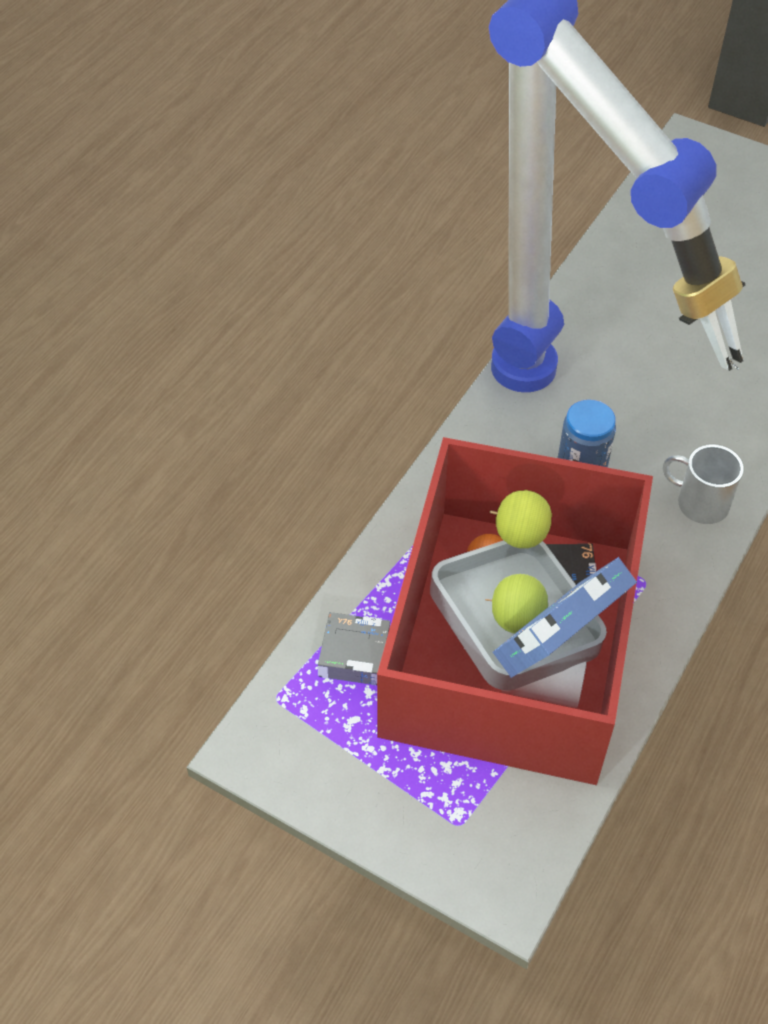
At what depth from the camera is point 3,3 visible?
3.948 meters

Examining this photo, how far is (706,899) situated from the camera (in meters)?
2.357

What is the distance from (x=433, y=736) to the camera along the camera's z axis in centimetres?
181.3

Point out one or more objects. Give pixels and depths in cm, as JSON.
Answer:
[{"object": "box", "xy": [352, 648], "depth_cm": 189.8}]

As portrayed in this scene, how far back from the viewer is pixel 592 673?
1913mm

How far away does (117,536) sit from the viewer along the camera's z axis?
2813 millimetres

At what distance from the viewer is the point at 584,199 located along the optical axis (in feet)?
11.312

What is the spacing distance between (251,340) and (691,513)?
4.539 ft

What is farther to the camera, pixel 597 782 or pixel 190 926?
pixel 190 926

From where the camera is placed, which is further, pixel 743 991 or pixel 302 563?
pixel 302 563

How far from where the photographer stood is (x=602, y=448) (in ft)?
6.690

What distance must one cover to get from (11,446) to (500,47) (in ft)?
5.205

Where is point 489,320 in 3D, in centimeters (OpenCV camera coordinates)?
(24.6, -44.6, 319.1)

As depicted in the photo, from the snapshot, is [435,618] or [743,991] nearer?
[435,618]

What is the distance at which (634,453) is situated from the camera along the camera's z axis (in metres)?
2.157

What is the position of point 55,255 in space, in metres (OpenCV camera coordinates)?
(-0.795, -0.621, 3.315)

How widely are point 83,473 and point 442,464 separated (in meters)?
1.224

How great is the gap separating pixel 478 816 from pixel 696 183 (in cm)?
87.2
